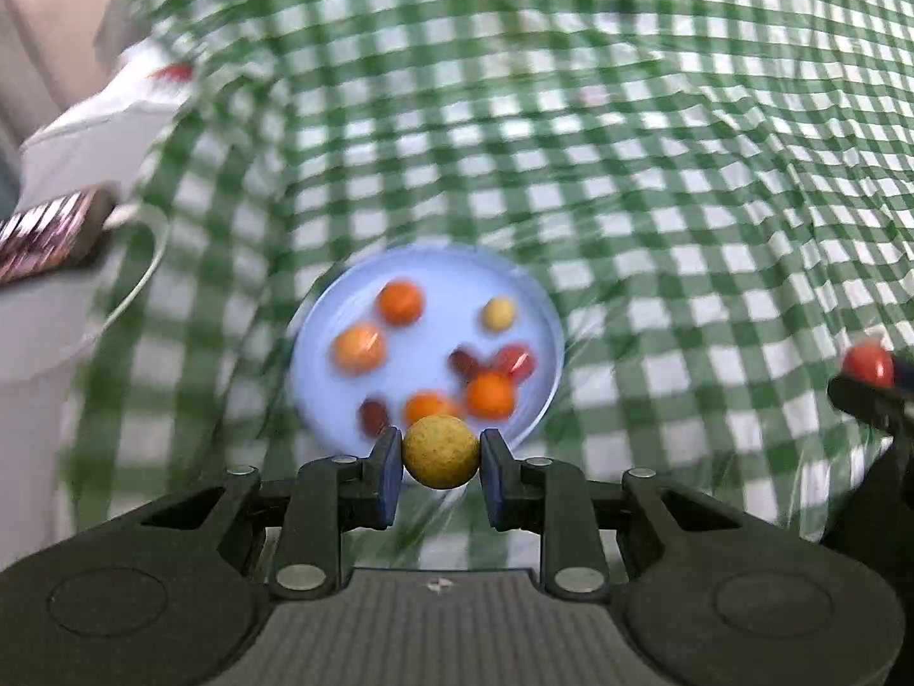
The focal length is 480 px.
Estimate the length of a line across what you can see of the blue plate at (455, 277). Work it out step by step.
Real size: about 20.4 cm
Edge pixels: (292, 354), (563, 342)
Apparent size = sqrt((563 - 292)^2 + (354 - 342)^2) = 271 px
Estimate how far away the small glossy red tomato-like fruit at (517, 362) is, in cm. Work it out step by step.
Real size: about 2.9 cm
Edge pixels: (499, 350), (532, 372)
Apparent size = sqrt((532 - 499)^2 + (372 - 350)^2) = 40 px
Distance from the camera = focal length * real size / apparent size = 480 * 2.9 / 40 = 34.8 cm
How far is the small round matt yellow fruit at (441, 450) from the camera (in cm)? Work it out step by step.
Real size: about 2.2 cm
Edge pixels: (441, 414), (441, 488)
Apparent size = 488 - 414 = 74 px
Distance from the camera = focal length * real size / apparent size = 480 * 2.2 / 74 = 14.3 cm
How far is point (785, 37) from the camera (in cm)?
50.0
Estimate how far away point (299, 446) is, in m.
0.33
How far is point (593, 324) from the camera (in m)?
0.38
